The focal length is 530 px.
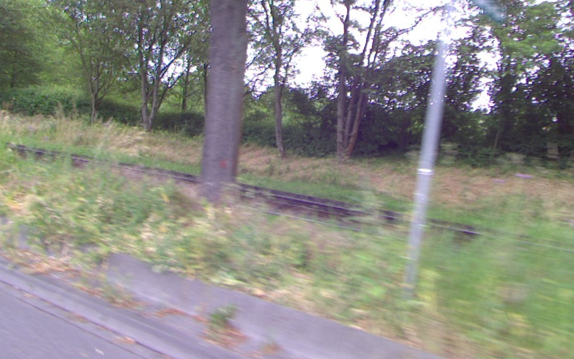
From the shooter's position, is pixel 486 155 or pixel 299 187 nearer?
pixel 299 187

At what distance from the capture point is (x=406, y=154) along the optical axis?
2281 centimetres

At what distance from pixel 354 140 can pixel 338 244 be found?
16955 millimetres

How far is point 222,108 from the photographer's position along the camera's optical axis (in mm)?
7698

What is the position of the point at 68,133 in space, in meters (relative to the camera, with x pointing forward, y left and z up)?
(27.59, 11.13, 2.28)

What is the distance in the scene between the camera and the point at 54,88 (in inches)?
1555

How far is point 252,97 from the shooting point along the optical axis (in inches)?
1101

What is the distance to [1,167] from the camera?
30.6 feet

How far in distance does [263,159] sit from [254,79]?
9.23 metres

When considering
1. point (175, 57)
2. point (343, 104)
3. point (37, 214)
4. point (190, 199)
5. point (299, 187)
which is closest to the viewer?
point (37, 214)

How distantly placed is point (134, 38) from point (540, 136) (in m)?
19.7

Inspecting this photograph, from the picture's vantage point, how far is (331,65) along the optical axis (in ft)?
75.0

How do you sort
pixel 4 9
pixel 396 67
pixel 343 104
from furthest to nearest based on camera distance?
1. pixel 4 9
2. pixel 343 104
3. pixel 396 67

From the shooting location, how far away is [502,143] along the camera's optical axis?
2072 centimetres

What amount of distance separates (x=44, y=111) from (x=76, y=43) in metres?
5.23

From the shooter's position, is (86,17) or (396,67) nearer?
(396,67)

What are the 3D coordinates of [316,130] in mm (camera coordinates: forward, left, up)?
(24682, -1415, 2196)

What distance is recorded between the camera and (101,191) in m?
7.34

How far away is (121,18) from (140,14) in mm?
3925

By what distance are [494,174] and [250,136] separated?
11.9 m

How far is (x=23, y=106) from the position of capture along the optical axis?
3547 centimetres

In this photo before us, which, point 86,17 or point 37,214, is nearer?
point 37,214

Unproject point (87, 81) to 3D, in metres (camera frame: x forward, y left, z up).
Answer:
(31.92, 11.85, 5.66)
